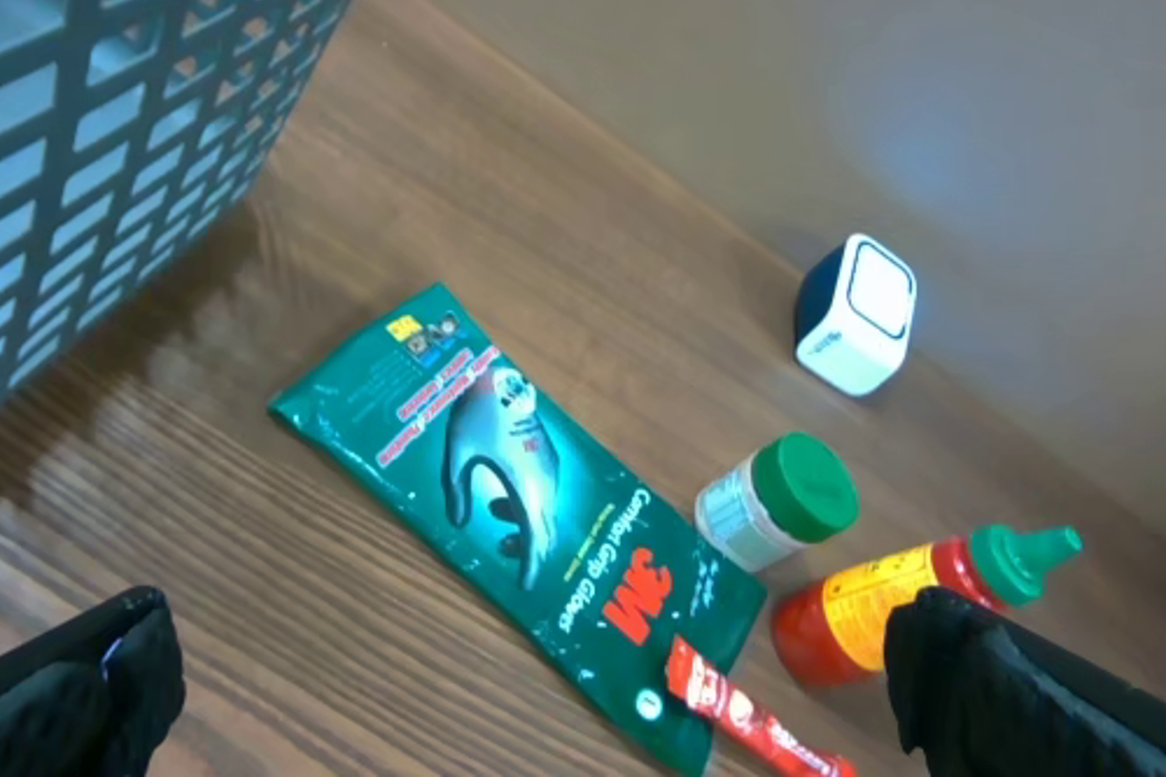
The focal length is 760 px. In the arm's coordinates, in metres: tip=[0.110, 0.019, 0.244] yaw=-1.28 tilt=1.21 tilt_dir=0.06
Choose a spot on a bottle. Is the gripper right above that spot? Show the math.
Bottle: pixel (780, 505)
Spot straight below the gripper: below the image
Error right in the image ≈ 0.272 m
Error up in the image ≈ 0.181 m
Image right, in the arm's axes = (cos(yaw), sin(yaw)) = (cos(-1.28), sin(-1.28)) = (0.287, -0.958)
Image up, in the arm's axes = (-sin(yaw), cos(yaw)) = (0.958, 0.287)
Move = error right × image right + error up × image up = 0.272 × (0.287, -0.958) + 0.181 × (0.958, 0.287) = (0.251, -0.209) m
New position = tip + move = (0.110, 0.019) + (0.251, -0.209) = (0.361, -0.190) m
Distance to move = √(0.251² + (-0.209)²) = 0.327 m
Lined up (within 0.02 m)? 0.327 ≥ 0.02, so no
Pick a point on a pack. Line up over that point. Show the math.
Pack: pixel (416, 404)
Spot straight below the gripper: below the image
Error right in the image ≈ 0.061 m
Error up in the image ≈ 0.206 m
Image right, in the arm's axes = (cos(yaw), sin(yaw)) = (cos(-1.28), sin(-1.28)) = (0.287, -0.958)
Image up, in the arm's axes = (-sin(yaw), cos(yaw)) = (0.958, 0.287)
Move = error right × image right + error up × image up = 0.061 × (0.287, -0.958) + 0.206 × (0.958, 0.287) = (0.215, 0.001) m
New position = tip + move = (0.110, 0.019) + (0.215, 0.001) = (0.325, 0.020) m
Distance to move = √(0.215² + 0.001²) = 0.215 m
Lined up to begin with (within 0.02 m)? 0.215 ≥ 0.02, so no
